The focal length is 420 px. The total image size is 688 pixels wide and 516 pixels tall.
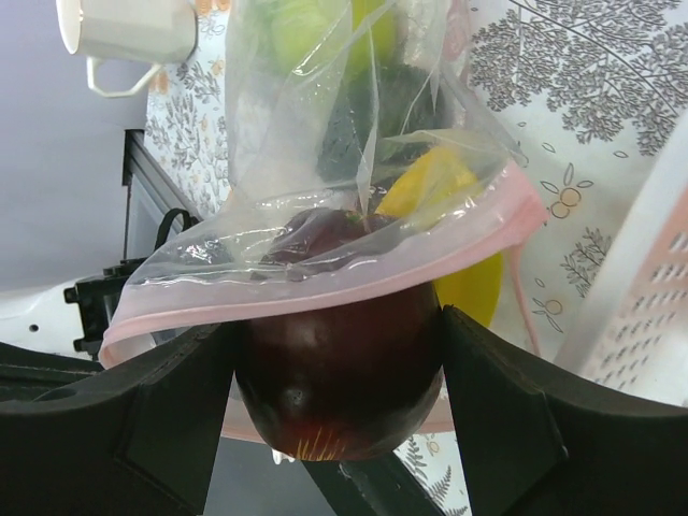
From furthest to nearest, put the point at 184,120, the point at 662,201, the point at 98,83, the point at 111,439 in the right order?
the point at 184,120
the point at 98,83
the point at 662,201
the point at 111,439

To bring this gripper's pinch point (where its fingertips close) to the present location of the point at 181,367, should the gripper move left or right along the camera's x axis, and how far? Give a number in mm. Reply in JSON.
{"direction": "left", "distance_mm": 35}

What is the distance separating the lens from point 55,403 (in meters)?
0.07

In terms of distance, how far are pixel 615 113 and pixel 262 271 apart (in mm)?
178

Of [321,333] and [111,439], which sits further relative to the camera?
[321,333]

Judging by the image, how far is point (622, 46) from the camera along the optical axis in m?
0.18

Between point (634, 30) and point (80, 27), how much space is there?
1.386 feet

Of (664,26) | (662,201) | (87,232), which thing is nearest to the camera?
(662,201)

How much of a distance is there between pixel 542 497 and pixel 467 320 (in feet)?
0.19

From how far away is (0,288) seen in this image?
0.65 metres

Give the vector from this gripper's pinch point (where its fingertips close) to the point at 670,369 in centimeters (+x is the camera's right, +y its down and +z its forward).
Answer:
(14.7, 2.8, 3.7)

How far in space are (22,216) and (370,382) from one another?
2.275ft

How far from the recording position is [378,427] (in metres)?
0.12

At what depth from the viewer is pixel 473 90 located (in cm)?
23.8

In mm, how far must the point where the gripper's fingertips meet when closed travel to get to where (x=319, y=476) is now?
323

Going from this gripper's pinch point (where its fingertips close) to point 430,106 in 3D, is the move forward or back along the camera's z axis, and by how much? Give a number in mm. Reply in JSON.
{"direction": "forward", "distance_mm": 91}

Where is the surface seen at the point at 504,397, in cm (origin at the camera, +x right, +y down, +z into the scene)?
(3.4, 2.9, 9.0)

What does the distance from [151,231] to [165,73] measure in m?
0.23

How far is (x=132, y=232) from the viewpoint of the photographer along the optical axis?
0.70 meters

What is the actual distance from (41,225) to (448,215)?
70.9 cm

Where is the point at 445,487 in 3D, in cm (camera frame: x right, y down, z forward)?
(7.2, 16.0, 29.8)

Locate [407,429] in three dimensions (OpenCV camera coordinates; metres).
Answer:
(0.019, 0.051, 0.128)

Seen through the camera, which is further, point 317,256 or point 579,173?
point 579,173

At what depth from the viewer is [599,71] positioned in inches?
7.59

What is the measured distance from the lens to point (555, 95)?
20.8 centimetres

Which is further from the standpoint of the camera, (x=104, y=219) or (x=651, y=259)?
(x=104, y=219)

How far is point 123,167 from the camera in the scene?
2.162ft
